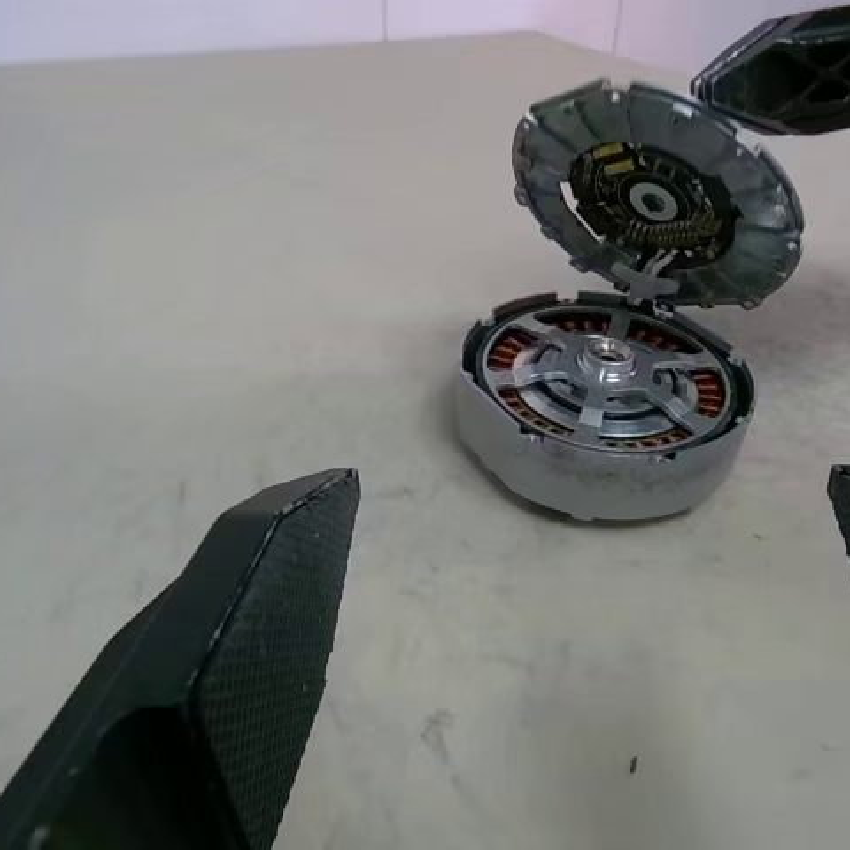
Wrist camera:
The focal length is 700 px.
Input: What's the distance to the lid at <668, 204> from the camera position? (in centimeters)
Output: 20.3
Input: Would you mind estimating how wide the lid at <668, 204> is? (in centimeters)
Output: 8.9
